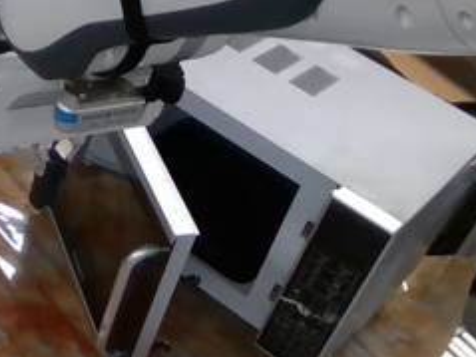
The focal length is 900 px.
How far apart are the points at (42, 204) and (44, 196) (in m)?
0.010
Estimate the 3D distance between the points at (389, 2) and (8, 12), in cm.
25.2
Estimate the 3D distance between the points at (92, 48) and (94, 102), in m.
0.233
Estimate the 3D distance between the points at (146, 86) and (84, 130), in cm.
6.9
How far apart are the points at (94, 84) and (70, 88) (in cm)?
2.2
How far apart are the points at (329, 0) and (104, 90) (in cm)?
36.4
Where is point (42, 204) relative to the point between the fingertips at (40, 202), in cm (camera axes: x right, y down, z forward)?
0.3, 0.3, -1.1
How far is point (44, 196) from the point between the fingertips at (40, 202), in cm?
1.9
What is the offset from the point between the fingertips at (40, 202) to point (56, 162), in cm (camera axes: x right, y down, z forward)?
1.8, -3.2, -4.2
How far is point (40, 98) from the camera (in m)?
0.761
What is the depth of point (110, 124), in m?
0.826
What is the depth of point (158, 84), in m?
0.817
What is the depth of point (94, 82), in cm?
76.5
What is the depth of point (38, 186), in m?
0.855
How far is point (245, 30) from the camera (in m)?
0.483
